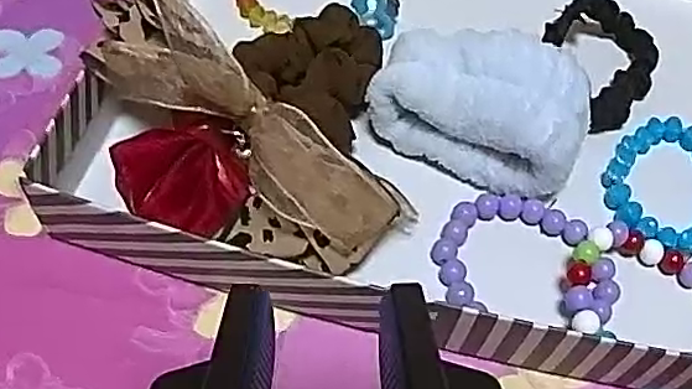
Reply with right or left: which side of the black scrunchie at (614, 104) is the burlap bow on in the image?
left
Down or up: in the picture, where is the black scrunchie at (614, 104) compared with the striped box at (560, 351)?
up
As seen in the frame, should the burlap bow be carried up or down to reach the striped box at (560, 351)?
down
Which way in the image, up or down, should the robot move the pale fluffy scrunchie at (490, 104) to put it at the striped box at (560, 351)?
down
